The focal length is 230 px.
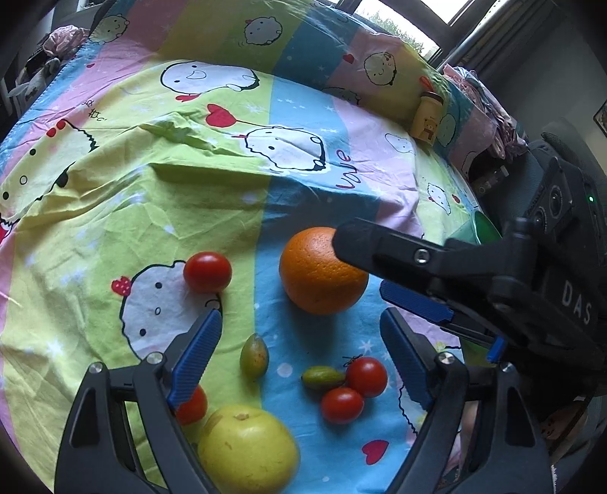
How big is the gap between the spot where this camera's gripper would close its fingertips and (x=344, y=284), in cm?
3.1

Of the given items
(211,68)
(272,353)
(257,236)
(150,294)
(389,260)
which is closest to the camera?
(389,260)

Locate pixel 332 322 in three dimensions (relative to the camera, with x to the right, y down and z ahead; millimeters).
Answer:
(23, 59, 179)

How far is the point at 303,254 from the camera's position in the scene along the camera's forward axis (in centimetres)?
14.7

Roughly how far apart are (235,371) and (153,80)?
381 mm

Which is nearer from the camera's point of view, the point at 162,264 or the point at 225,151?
the point at 162,264

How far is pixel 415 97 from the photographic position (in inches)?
17.56

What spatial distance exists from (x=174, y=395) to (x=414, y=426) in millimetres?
200

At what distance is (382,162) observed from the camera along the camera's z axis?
0.333 m

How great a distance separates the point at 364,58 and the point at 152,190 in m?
0.506

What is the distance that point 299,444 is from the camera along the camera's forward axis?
11.9cm

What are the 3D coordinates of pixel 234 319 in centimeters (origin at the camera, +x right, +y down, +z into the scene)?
(-4.8, 4.9, 15.1)

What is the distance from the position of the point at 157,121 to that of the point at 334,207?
0.196m

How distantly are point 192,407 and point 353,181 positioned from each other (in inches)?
9.84

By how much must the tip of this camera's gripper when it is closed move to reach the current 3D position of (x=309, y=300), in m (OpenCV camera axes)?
(0.004, -0.002, 0.015)

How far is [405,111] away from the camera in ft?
1.544

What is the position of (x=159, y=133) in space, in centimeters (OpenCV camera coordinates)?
(-13.9, -11.1, 17.3)

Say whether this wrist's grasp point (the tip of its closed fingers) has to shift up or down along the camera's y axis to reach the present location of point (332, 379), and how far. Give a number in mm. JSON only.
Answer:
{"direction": "down", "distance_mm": 54}

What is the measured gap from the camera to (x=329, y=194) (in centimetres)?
20.6

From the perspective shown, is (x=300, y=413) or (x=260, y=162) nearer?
(x=300, y=413)

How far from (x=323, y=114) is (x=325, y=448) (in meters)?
0.415

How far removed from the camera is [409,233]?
0.795ft

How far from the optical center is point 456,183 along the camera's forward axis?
522mm

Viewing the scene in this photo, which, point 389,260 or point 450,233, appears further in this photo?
point 450,233

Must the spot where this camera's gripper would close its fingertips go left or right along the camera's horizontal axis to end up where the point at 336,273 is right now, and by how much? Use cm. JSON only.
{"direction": "right", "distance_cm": 2.0}

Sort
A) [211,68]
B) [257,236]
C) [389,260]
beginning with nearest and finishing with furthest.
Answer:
[389,260] < [257,236] < [211,68]

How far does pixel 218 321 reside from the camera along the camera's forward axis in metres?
0.108
